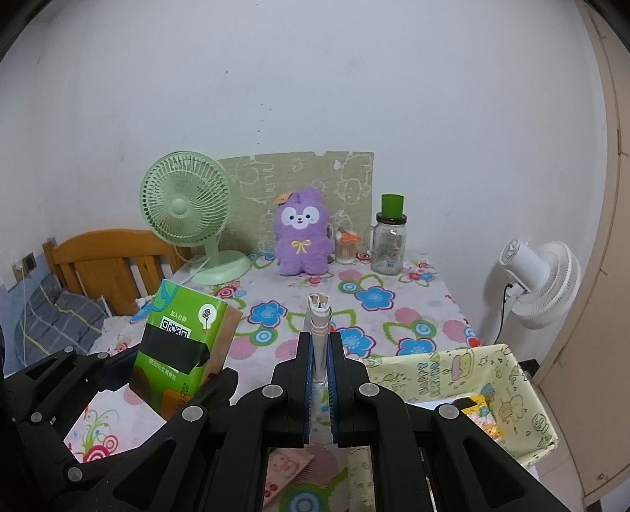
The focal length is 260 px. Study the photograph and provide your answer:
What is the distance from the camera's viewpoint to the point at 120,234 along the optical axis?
0.703m

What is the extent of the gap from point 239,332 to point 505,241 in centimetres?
83.7

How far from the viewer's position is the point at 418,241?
713 mm

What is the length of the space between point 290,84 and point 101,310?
1.069 m

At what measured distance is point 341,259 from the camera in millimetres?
667

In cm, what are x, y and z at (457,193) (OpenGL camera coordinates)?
(41.0, 18.7, -64.5)

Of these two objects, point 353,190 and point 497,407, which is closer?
point 497,407

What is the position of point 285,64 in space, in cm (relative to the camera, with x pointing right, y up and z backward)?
(-7.8, 50.7, -53.2)

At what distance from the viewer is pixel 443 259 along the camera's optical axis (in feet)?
2.393

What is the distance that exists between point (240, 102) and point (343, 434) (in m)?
0.729

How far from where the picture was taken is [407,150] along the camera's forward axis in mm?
613

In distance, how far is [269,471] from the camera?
0.647 feet

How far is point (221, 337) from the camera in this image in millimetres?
116

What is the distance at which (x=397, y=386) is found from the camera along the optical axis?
248 mm

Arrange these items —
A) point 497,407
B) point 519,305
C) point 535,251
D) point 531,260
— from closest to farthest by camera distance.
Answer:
1. point 497,407
2. point 531,260
3. point 519,305
4. point 535,251

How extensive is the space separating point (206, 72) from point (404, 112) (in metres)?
0.552

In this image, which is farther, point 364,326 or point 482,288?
point 482,288

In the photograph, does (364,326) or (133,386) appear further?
(364,326)

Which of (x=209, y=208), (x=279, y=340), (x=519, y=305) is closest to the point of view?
(x=279, y=340)

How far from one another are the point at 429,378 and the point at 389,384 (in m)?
0.048

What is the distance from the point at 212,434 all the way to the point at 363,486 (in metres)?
0.147

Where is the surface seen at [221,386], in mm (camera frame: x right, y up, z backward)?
(-47, -64, -109)

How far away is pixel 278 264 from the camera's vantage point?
0.676 meters
